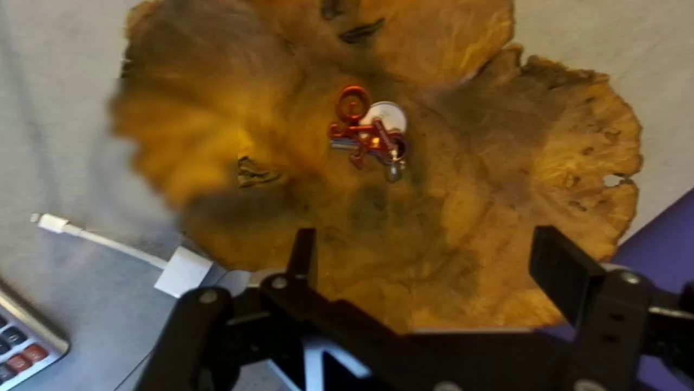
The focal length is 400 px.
distance camera to the wooden plate at pixel column 488, row 179 = 272 mm
pixel column 286, row 274 distance from the wooden plate at pixel column 488, row 179 = 193 mm
viewer distance to pixel column 172, row 295 = 294 mm
pixel column 439, row 58 distance from lens = 230 mm
camera-to-pixel column 77, row 364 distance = 315 mm
pixel column 413, row 61 camera distance = 234 mm
